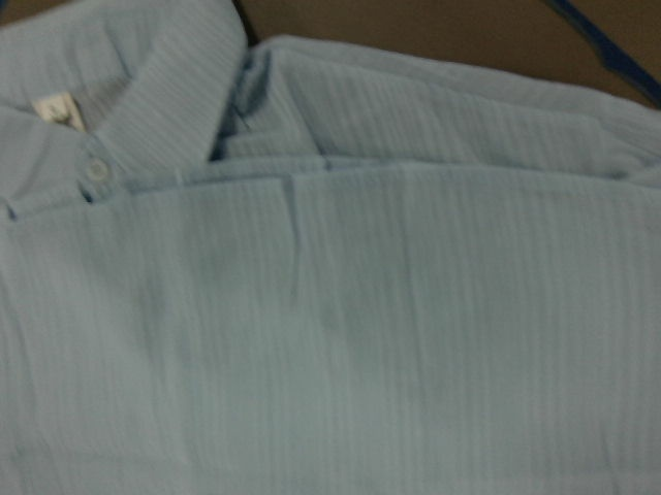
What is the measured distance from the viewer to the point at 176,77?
0.243 meters

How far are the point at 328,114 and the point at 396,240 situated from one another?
6.9 centimetres

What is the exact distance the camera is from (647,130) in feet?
0.665

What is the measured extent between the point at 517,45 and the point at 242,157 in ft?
0.453

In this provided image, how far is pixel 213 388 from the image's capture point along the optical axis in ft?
0.870

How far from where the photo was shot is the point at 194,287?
25.9cm

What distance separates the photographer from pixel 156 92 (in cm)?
24.7

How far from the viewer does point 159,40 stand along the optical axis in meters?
0.240

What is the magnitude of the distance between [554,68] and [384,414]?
7.12 inches

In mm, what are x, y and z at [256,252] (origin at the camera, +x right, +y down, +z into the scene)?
(-39, 3, 248)

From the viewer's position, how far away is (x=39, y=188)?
0.272 m

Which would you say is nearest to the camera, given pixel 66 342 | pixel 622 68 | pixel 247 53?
pixel 622 68

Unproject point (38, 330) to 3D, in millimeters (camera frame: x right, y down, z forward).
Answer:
(-178, 51, 289)

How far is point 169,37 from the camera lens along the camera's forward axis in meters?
0.239

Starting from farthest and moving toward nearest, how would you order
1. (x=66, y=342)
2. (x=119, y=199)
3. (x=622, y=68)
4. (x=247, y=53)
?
(x=66, y=342) > (x=119, y=199) > (x=247, y=53) > (x=622, y=68)

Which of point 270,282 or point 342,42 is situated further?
point 270,282

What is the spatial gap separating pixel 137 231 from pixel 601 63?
240mm

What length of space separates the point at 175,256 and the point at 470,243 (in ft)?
0.505

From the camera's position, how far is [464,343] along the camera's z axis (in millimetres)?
229

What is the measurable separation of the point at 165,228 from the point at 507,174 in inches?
6.93

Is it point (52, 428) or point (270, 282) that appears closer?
point (270, 282)

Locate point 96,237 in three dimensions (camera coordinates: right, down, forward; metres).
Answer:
(-0.133, -0.005, 0.269)

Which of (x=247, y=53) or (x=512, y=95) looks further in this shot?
(x=247, y=53)
